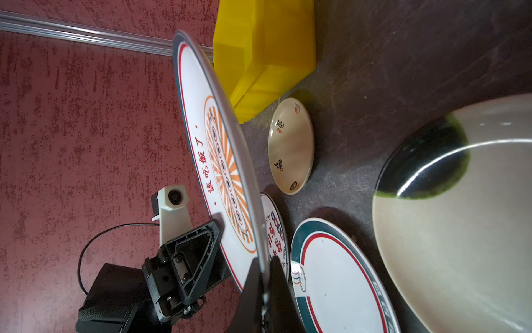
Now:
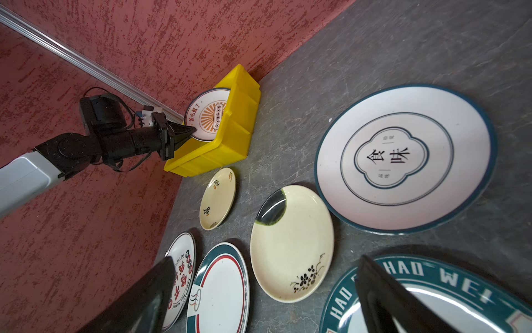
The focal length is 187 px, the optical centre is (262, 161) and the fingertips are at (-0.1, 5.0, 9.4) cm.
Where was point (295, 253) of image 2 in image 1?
out of view
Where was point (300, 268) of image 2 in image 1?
out of view
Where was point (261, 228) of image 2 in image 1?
[393, 206]
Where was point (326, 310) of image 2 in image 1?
out of view
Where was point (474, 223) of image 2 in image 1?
out of view
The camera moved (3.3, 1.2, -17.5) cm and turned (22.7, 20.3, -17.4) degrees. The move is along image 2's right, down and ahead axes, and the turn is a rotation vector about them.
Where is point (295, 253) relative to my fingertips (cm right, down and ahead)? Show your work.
In image 1: out of view, so can't triangulate
Depth ≈ 27.3 cm
Right of the camera ≈ 4.8 cm
Down from the camera ≈ 12.5 cm
From the fingertips = (right, down, depth) − fingertips = (4.8, 12.5, 27.3) − (-0.1, 5.0, 9.4) = (4.9, 7.5, 17.9) cm
Between the fingers? no
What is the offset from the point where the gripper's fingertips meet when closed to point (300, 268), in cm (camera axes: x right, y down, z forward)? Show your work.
In image 1: out of view, so can't triangulate
Depth ≈ 25.7 cm
Right of the camera ≈ 5.2 cm
Down from the camera ≈ 13.8 cm
From the fingertips = (right, down, depth) − fingertips = (5.2, 13.8, 25.7) − (-0.1, 5.0, 9.4) = (5.3, 8.8, 16.3) cm
Between the fingers? no
